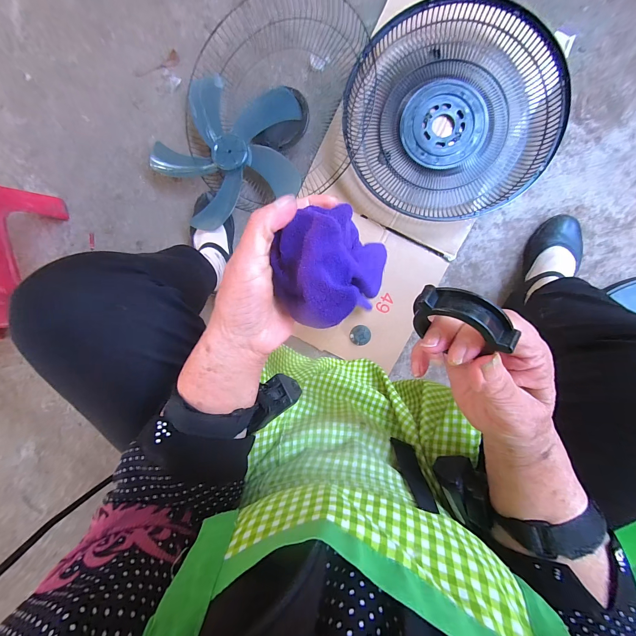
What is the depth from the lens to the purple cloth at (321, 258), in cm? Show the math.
Opposite edges: (326, 208), (326, 328)
Actual span across the view ≈ 9.3 cm
Span in pixels = 328 − 208 = 120 px
Focal length ≈ 280 px
Depth = focal length × actual span / span in pixels = 280 × 9.3 / 120 = 21.7 cm
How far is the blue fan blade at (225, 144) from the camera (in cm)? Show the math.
Opposite edges: (211, 75), (211, 230)
Actual span across the view ≈ 33.4 cm
Span in pixels = 230 − 75 = 155 px
Depth = focal length × actual span / span in pixels = 280 × 33.4 / 155 = 60.3 cm
